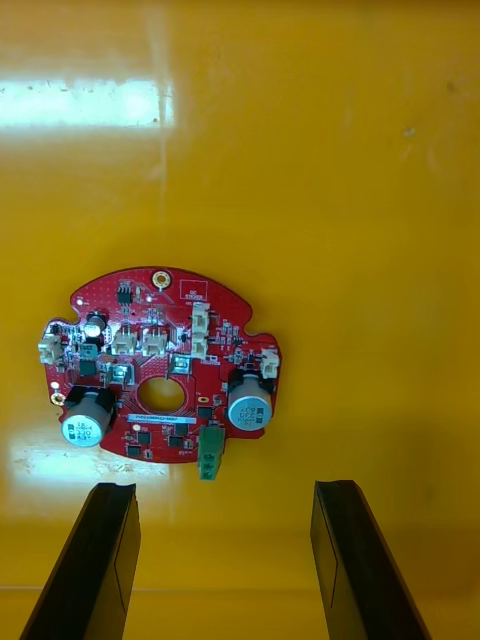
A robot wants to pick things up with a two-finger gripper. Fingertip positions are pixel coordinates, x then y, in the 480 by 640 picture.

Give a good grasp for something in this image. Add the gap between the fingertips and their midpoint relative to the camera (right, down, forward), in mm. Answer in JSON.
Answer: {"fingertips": [[112, 441], [140, 240]], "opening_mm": 85, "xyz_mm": [-41, 15, 154]}

